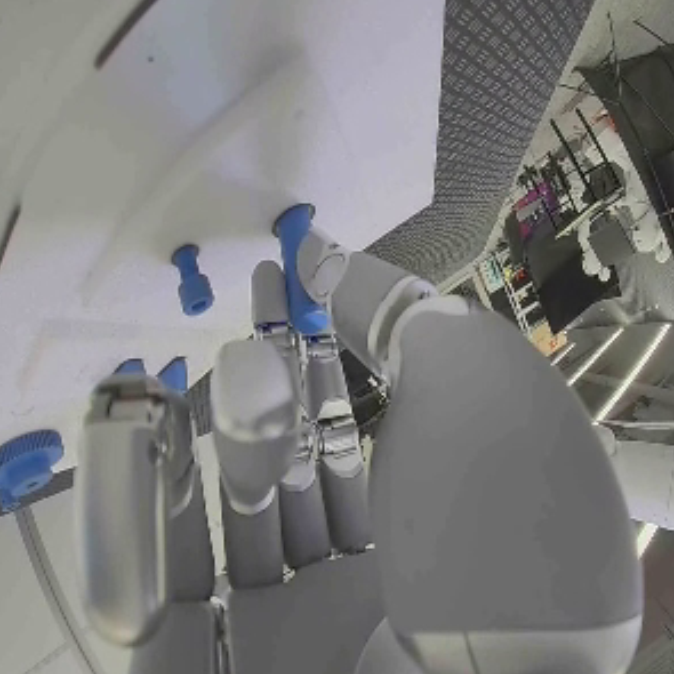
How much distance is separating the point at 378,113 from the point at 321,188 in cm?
3.8

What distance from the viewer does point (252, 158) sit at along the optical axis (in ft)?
0.331

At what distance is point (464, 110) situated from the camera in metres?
0.146

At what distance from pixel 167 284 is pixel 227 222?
0.038 metres

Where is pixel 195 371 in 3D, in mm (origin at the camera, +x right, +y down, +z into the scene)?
(-115, 20, 237)

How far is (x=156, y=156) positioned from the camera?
0.254 ft

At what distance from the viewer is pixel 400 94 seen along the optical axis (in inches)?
4.30

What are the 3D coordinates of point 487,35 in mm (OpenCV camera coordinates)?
(60, -108, 101)

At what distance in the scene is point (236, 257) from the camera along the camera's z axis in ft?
0.477

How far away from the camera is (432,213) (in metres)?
0.255

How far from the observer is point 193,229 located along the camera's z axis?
0.369ft

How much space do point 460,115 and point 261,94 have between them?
0.392 feet

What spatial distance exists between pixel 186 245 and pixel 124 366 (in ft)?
0.266

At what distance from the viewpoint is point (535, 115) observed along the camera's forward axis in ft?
0.573

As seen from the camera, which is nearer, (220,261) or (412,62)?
(412,62)

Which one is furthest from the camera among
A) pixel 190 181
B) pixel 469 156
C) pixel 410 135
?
pixel 469 156

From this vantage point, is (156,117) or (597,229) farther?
(597,229)

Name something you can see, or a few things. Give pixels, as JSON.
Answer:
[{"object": "small blue peg", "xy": [291, 250]}]
